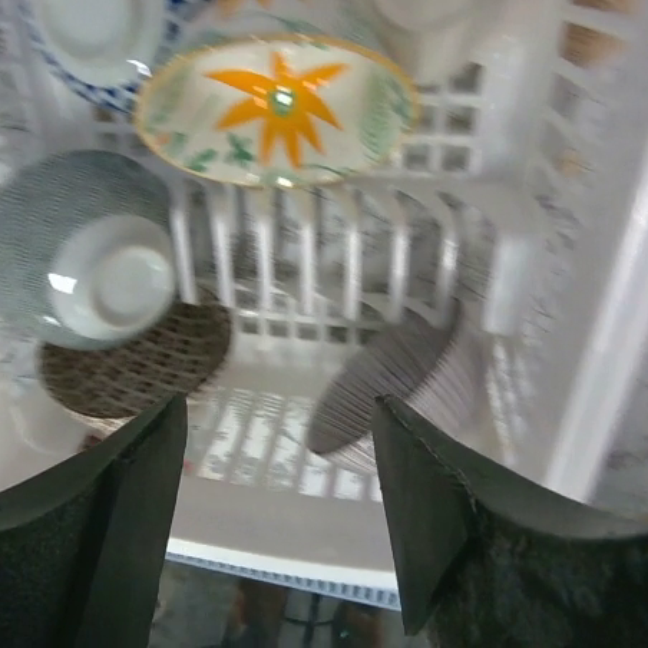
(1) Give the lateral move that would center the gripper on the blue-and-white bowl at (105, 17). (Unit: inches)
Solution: left by 3.2 inches
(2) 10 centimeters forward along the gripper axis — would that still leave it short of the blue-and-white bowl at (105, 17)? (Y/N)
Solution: Y
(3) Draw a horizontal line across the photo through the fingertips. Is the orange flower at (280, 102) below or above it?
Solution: above
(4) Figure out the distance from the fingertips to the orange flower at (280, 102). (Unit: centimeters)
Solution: about 16.0 centimeters
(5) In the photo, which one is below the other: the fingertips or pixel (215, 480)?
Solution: pixel (215, 480)
